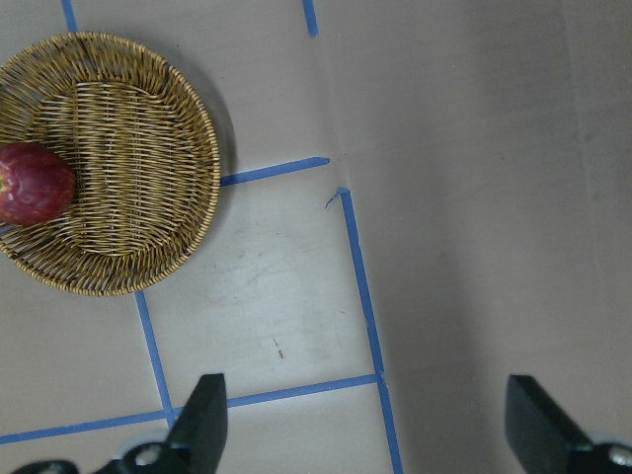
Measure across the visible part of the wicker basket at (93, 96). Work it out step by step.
True size ≈ 24.1 cm
Edge pixels: (110, 35), (110, 294)
Size in pixels = 294 - 35 = 259 px
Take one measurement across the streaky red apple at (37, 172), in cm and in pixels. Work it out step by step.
True size ≈ 7.2 cm
Edge pixels: (37, 144), (37, 222)
Size in pixels = 222 - 144 = 78 px
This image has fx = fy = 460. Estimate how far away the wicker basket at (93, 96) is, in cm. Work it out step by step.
Depth = focal length * true size / size in pixels = 460 * 24.1 / 259 = 42.8 cm
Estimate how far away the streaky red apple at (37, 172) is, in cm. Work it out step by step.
Depth = focal length * true size / size in pixels = 460 * 7.2 / 78 = 42.5 cm
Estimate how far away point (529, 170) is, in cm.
45.2
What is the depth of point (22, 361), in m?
0.501
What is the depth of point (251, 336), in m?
0.485
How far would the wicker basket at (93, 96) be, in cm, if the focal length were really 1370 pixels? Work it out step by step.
Depth = focal length * true size / size in pixels = 1370 * 24.1 / 259 = 127.5 cm
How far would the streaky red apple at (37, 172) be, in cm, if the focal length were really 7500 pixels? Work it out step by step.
Depth = focal length * true size / size in pixels = 7500 * 7.2 / 78 = 692.3 cm
